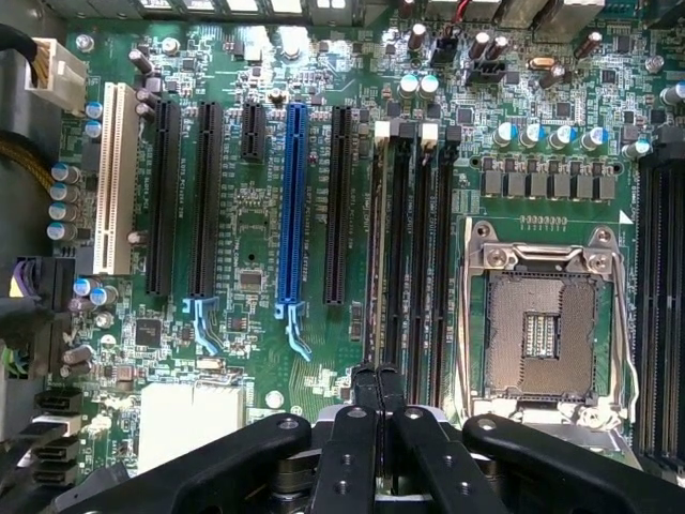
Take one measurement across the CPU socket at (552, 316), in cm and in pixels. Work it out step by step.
Physical size ≈ 7.7 cm
Opposite edges: (457, 316), (626, 316)
Apparent size = 626 - 457 = 169 px
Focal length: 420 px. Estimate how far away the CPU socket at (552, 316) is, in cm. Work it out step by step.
Distance = focal length · physical size / apparent size = 420 · 7.7 / 169 = 19.1 cm
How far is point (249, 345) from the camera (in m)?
0.196
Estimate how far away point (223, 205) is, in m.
0.198
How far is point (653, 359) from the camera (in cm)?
18.9
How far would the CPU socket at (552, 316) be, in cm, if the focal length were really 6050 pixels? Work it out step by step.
Distance = focal length · physical size / apparent size = 6050 · 7.7 / 169 = 275.7 cm
